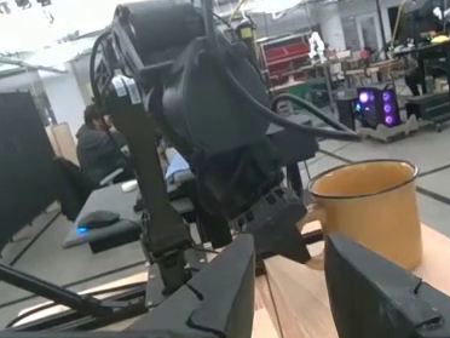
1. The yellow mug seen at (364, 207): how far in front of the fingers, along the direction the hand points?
approximately 0.241 metres
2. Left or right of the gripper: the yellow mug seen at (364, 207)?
right
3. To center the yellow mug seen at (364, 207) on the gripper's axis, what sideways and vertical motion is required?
right: 0.096 metres and down: 0.099 metres
